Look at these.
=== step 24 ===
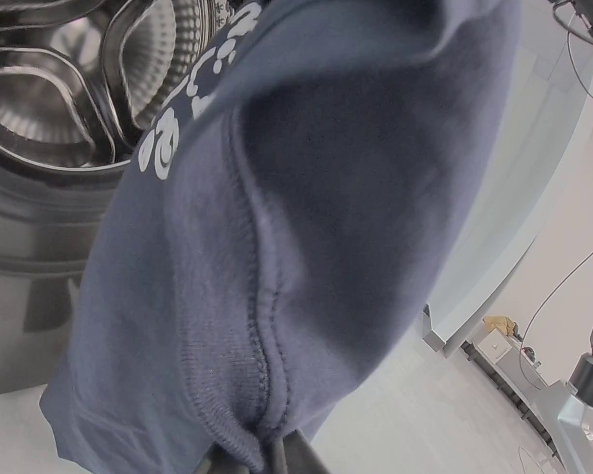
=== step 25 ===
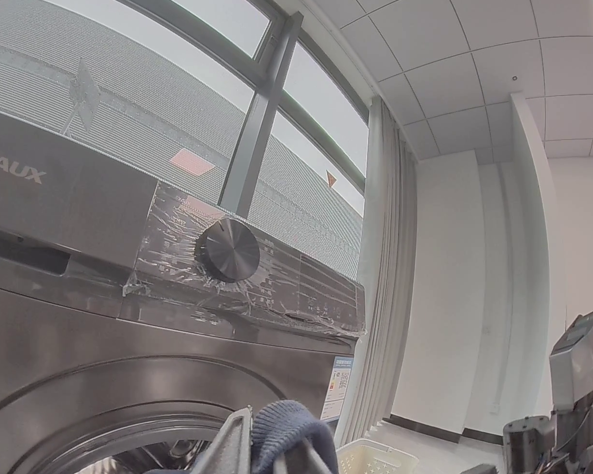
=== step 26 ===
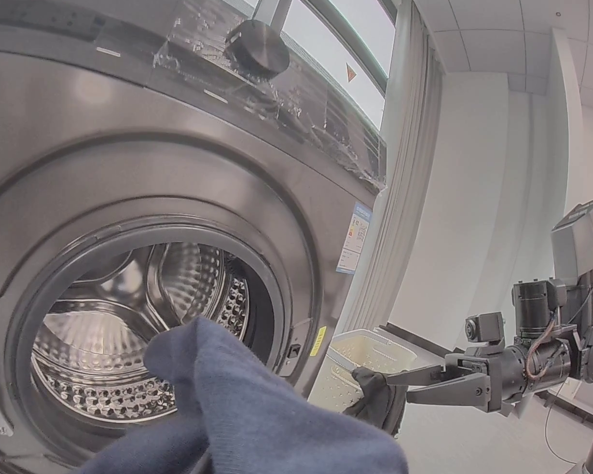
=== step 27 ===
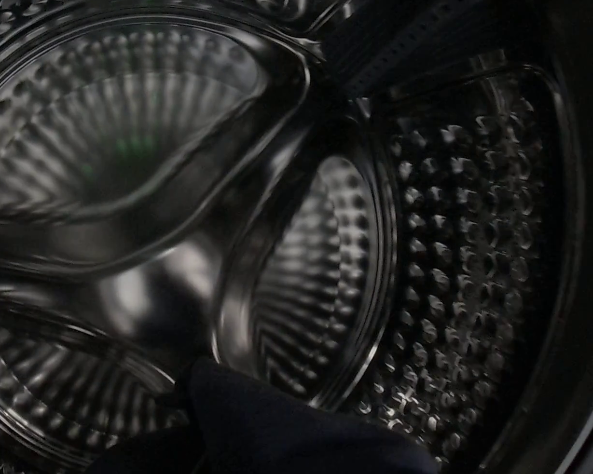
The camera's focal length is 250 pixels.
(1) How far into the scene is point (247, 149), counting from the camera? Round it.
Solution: Around 8 inches.
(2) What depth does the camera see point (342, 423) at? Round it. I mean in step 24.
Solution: Around 21 inches.
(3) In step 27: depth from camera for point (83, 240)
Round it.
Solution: Around 5 inches.
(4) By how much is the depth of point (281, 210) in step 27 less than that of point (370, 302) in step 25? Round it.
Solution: 54 inches.
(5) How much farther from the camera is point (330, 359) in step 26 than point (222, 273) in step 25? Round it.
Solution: 19 inches.
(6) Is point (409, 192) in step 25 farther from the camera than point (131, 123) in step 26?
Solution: Yes.
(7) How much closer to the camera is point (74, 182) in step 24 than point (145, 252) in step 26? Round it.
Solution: 9 inches.
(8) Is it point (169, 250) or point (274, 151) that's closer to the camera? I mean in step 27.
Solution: Point (169, 250).
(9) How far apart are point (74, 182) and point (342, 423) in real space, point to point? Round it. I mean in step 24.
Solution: Around 28 inches.
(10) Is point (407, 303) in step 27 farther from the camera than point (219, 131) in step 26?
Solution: Yes.
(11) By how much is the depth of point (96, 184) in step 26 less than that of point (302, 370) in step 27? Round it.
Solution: 4 inches.
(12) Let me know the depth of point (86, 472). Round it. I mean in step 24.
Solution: Around 6 inches.
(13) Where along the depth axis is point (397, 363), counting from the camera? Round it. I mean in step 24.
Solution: Around 41 inches.
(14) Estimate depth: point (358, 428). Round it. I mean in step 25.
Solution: Around 57 inches.
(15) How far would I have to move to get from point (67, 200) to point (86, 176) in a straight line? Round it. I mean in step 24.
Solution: Around 2 inches.
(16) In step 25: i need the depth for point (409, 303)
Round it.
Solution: Around 93 inches.
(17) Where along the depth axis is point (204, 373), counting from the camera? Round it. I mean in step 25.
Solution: Around 8 inches.
